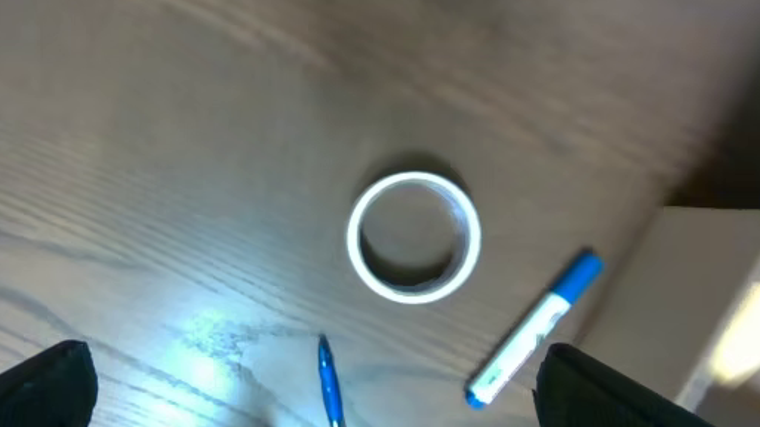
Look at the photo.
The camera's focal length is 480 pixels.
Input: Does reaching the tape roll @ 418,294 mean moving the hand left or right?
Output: The tape roll @ 418,294 lies to the gripper's right.
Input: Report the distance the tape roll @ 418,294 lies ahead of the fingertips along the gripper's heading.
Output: In the gripper's forward direction, the gap from the tips to the tape roll @ 418,294 measures 0.203 meters.
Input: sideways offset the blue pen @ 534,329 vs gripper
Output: Relative to the jaws, the side-to-side position of the blue pen @ 534,329 is 0.161 meters right.
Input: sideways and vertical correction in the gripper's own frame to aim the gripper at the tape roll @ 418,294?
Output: To center the tape roll @ 418,294 on the tool axis, the gripper moves 0.075 meters right and 0.137 meters down.
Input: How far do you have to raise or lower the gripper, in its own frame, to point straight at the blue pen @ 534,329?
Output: The up/down offset of the blue pen @ 534,329 from the tool axis, in the gripper's own frame, is 0.166 meters down.
